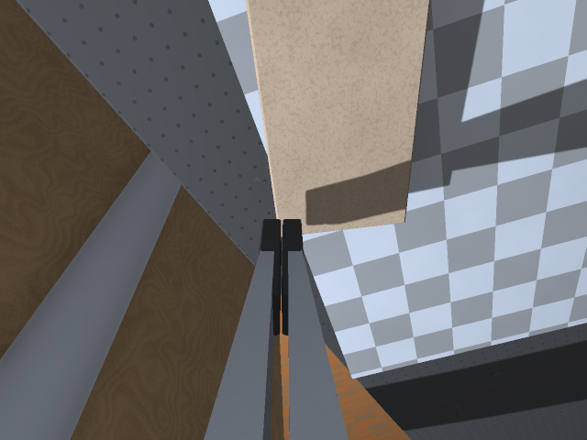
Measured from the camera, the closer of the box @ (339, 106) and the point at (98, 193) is the box @ (339, 106).
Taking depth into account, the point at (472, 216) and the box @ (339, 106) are 10.7cm apart.
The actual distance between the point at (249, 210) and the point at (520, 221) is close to 14.7cm.
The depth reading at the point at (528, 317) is 23.3cm.
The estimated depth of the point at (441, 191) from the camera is 17.1cm.
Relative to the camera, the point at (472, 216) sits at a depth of 18.1cm.
